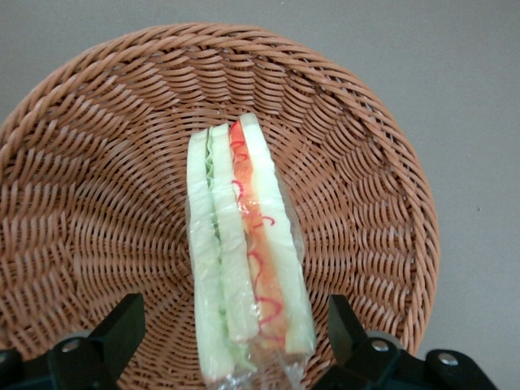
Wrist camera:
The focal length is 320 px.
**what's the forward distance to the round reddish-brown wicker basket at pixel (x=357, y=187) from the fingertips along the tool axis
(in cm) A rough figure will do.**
7

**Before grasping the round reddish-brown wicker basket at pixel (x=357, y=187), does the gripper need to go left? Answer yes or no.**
no

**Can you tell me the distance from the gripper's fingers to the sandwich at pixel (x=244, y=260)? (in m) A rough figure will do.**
0.03

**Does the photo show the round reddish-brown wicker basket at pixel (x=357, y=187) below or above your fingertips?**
above

